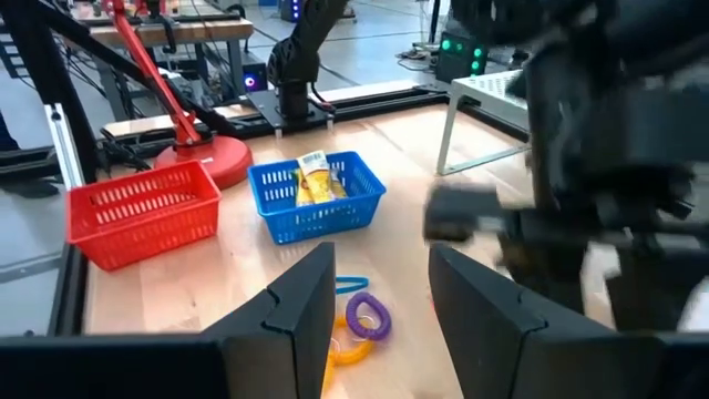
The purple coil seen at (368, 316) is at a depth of 349 millimeters.
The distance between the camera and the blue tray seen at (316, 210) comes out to 415 millimeters.
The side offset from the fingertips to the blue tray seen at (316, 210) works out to 53 millimeters to the left.
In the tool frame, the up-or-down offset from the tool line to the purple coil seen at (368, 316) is 175 millimeters down.
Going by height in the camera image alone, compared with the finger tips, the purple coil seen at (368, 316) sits lower.
